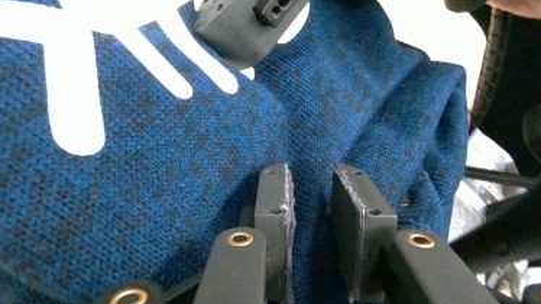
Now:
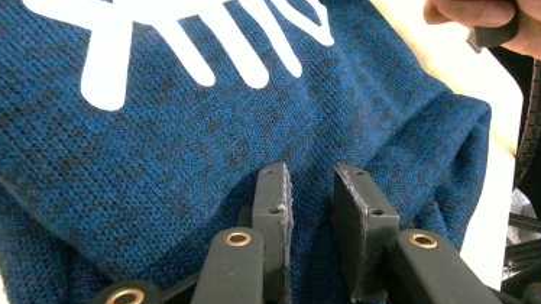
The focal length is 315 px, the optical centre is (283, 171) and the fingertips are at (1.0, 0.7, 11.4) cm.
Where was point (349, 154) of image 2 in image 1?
[277, 75]
